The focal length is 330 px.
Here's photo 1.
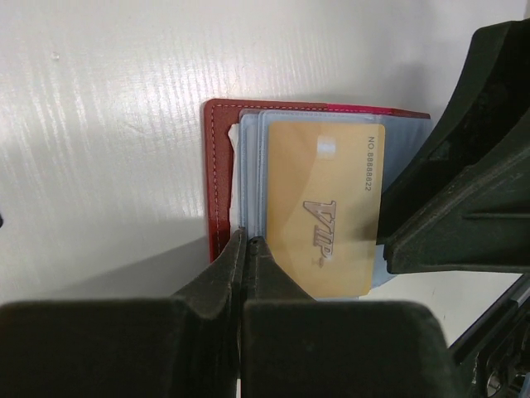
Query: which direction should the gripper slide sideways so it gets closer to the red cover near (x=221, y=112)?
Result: Left
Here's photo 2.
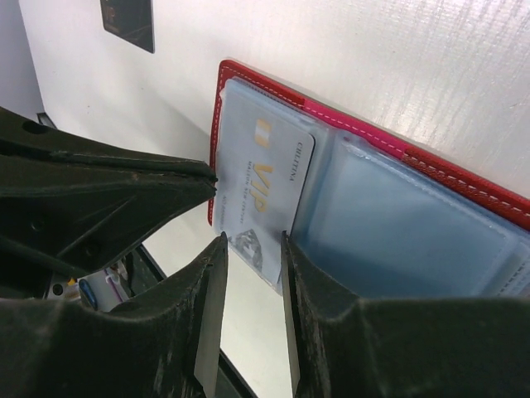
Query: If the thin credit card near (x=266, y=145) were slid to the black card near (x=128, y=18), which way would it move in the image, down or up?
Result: Up
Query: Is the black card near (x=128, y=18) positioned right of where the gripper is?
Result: No
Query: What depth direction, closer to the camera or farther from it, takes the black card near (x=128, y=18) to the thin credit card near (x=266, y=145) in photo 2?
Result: Closer
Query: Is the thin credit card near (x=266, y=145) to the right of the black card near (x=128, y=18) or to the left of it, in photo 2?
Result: Right
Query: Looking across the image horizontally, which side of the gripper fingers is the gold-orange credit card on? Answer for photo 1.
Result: Right
